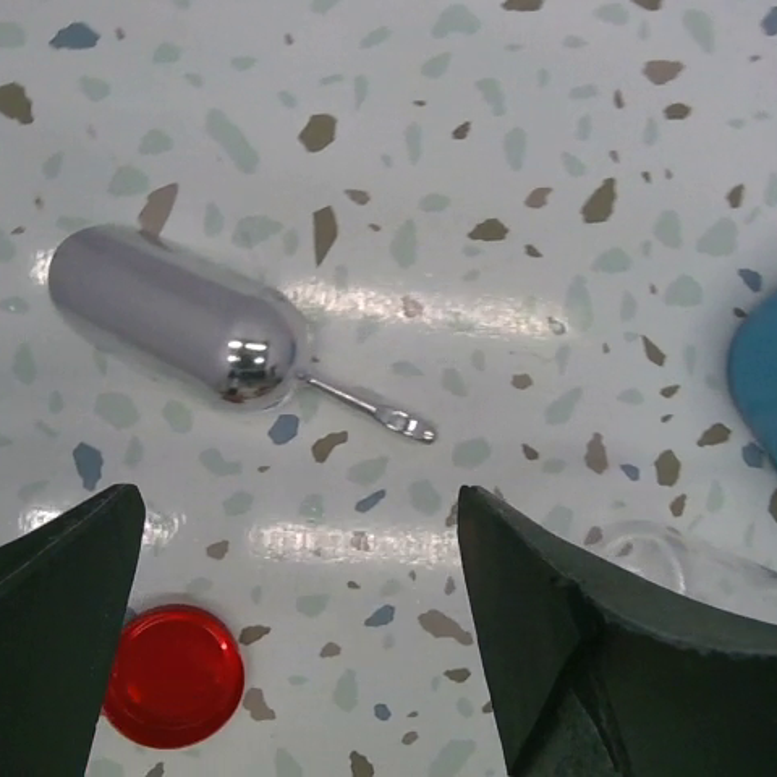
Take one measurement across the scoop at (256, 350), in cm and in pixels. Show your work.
Real size ≈ 17.2 cm
Opposite edges: (66, 238), (400, 435)
Size in pixels = √((400 − 66)² + (435 − 238)²) = 388 px
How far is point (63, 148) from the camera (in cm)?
26.9
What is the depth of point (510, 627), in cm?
10.5
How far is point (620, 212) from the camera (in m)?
0.307
